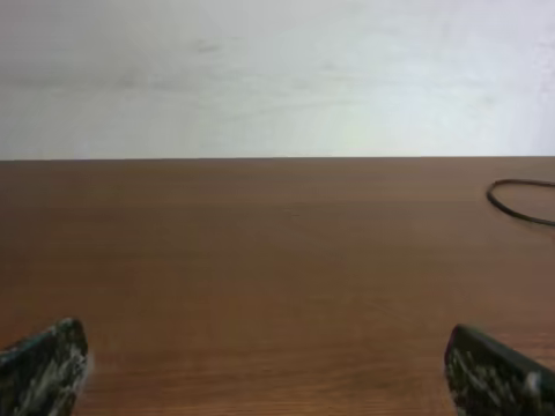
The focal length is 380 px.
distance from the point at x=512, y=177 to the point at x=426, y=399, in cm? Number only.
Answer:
45.4
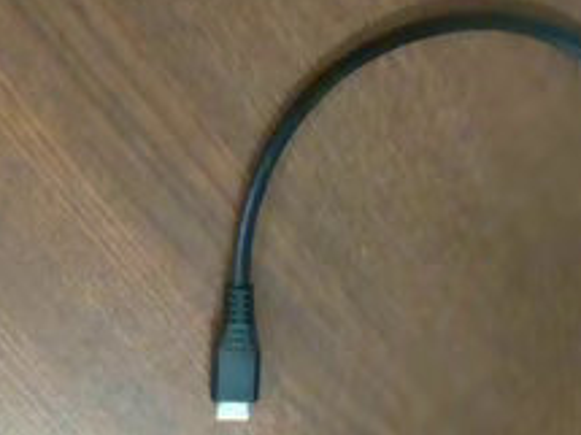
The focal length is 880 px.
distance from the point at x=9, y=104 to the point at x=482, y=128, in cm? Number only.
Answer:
14.8
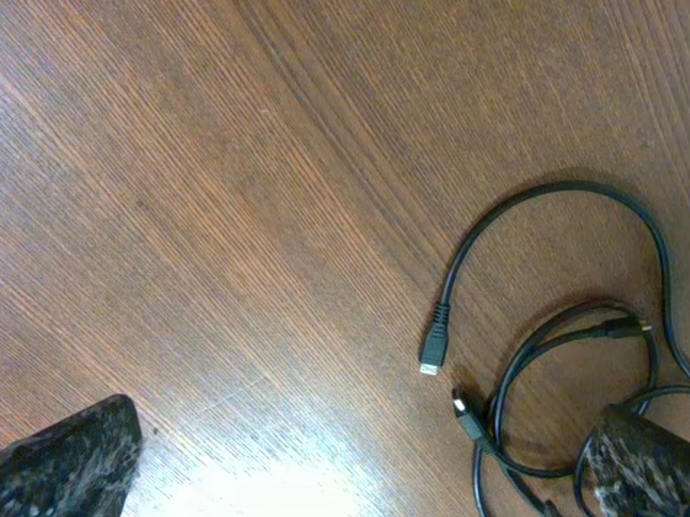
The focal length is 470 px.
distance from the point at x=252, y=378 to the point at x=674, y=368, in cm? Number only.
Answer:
28.7
